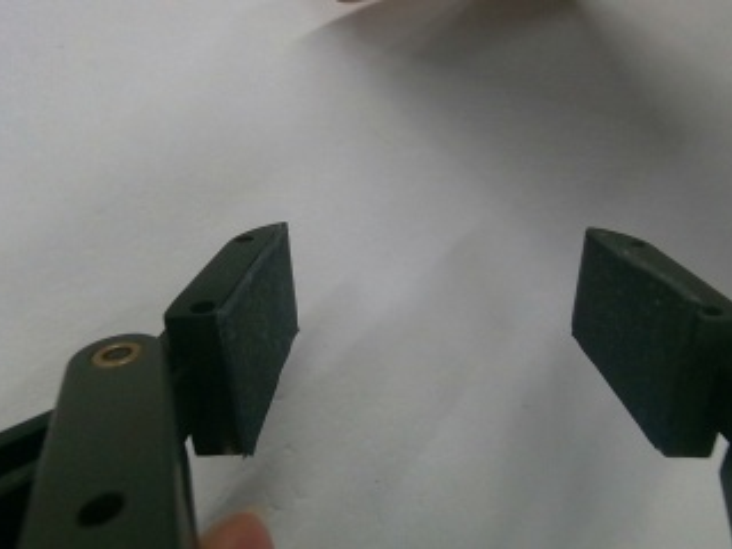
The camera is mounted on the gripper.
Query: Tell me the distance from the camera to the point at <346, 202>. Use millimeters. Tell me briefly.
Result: Estimated at 142 mm.
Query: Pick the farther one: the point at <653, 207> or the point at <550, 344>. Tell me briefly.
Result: It would be the point at <653, 207>.
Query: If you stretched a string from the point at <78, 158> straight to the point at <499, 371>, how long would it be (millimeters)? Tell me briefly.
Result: About 125 mm.
